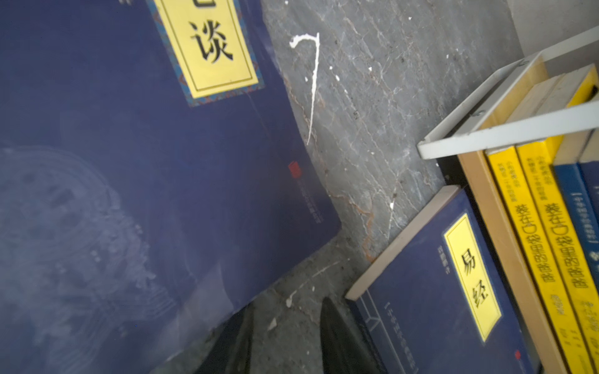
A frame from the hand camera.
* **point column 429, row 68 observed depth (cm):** 19
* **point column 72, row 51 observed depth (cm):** 7
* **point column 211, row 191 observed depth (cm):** 9
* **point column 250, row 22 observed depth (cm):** 11
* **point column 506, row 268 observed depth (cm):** 16
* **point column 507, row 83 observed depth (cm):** 19
